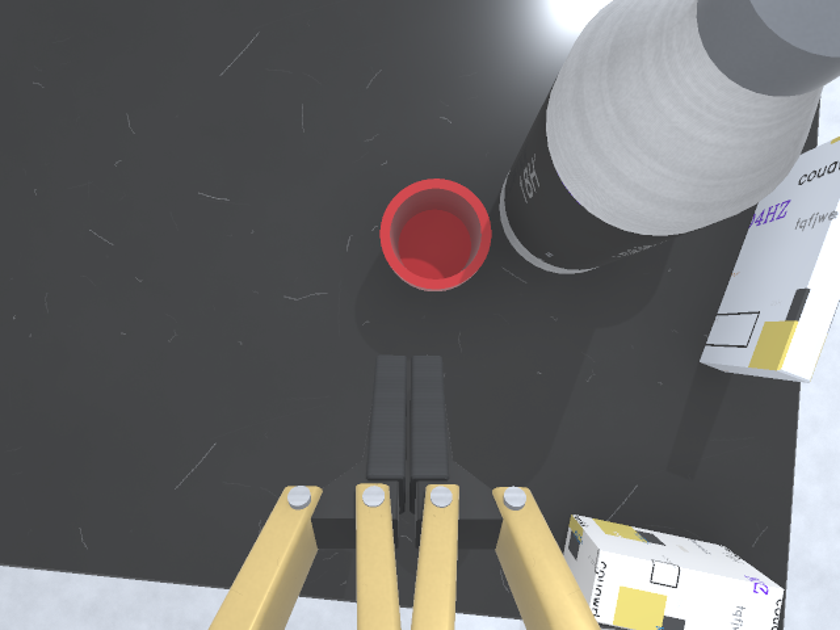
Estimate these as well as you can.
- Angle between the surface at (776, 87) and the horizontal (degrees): 90
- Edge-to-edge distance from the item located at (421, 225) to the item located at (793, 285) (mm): 107
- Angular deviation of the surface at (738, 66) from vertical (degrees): 0
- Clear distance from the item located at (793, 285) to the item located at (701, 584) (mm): 75
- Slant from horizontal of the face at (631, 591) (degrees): 0
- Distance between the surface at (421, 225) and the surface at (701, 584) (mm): 177
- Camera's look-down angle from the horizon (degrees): 88
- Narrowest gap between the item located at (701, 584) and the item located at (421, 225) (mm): 112
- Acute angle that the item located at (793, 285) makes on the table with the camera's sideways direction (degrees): 69
